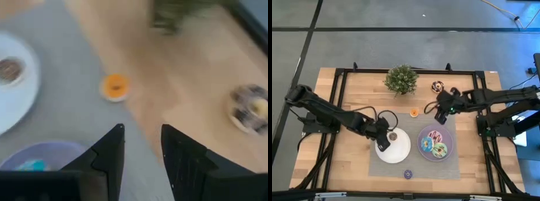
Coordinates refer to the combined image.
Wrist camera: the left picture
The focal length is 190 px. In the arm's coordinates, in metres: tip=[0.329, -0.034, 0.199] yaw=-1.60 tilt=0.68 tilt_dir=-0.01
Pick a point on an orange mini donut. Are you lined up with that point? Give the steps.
Orange mini donut: at (114, 87)
Going straight down, the gripper lands at: (135, 157)
Gap right in the image ≈ -0.035 m
Gap up in the image ≈ 0.116 m
Image right, in the arm's axes = (cos(yaw), sin(yaw)) = (cos(-1.60), sin(-1.60)) = (-0.029, -1.000)
Image up, in the arm's axes = (-sin(yaw), cos(yaw)) = (1.000, -0.029)
Move = gap right * image right + gap up * image up = -0.035 * (-0.029, -1.000) + 0.116 * (1.000, -0.029) = (0.117, 0.032) m
Target = tip + move = (0.329, -0.034) + (0.117, 0.032) = (0.446, -0.002) m
Length of the move = sqrt(0.117^2 + 0.032^2) = 0.121 m
Lined up (within 0.02 m)? 0.121 >= 0.02, so no
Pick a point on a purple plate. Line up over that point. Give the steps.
Purple plate: at (51, 153)
Going straight down, the gripper lands at: (135, 157)
Gap right in the image ≈ -0.133 m
Gap up in the image ≈ 0.004 m
Image right, in the arm's axes = (cos(yaw), sin(yaw)) = (cos(-1.60), sin(-1.60)) = (-0.029, -1.000)
Image up, in the arm's axes = (-sin(yaw), cos(yaw)) = (1.000, -0.029)
Move = gap right * image right + gap up * image up = -0.133 * (-0.029, -1.000) + 0.004 * (1.000, -0.029) = (0.008, 0.133) m
Target = tip + move = (0.329, -0.034) + (0.008, 0.133) = (0.337, 0.099) m
Length of the move = sqrt(0.008^2 + 0.133^2) = 0.133 m
Lined up before the move (within 0.02 m)? 0.133 >= 0.02, so no
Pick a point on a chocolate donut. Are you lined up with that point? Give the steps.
Chocolate donut: at (255, 108)
Going straight down, the gripper lands at: (135, 157)
Gap right in the image ≈ 0.202 m
Gap up in the image ≈ 0.079 m
Image right, in the arm's axes = (cos(yaw), sin(yaw)) = (cos(-1.60), sin(-1.60)) = (-0.029, -1.000)
Image up, in the arm's axes = (-sin(yaw), cos(yaw)) = (1.000, -0.029)
Move = gap right * image right + gap up * image up = 0.202 * (-0.029, -1.000) + 0.079 * (1.000, -0.029) = (0.073, -0.204) m
Target = tip + move = (0.329, -0.034) + (0.073, -0.204) = (0.402, -0.238) m
Length of the move = sqrt(0.073^2 + (-0.204)^2) = 0.217 m
Lined up (within 0.02 m)? 0.217 >= 0.02, so no
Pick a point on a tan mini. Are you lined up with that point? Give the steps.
Tan mini: at (7, 70)
Going straight down, the gripper lands at: (135, 157)
Gap right in the image ≈ -0.223 m
Gap up in the image ≈ 0.146 m
Image right, in the arm's axes = (cos(yaw), sin(yaw)) = (cos(-1.60), sin(-1.60)) = (-0.029, -1.000)
Image up, in the arm's axes = (-sin(yaw), cos(yaw)) = (1.000, -0.029)
Move = gap right * image right + gap up * image up = -0.223 * (-0.029, -1.000) + 0.146 * (1.000, -0.029) = (0.152, 0.219) m
Target = tip + move = (0.329, -0.034) + (0.152, 0.219) = (0.481, 0.185) m
Length of the move = sqrt(0.152^2 + 0.219^2) = 0.267 m
Lined up (within 0.02 m)? 0.267 >= 0.02, so no
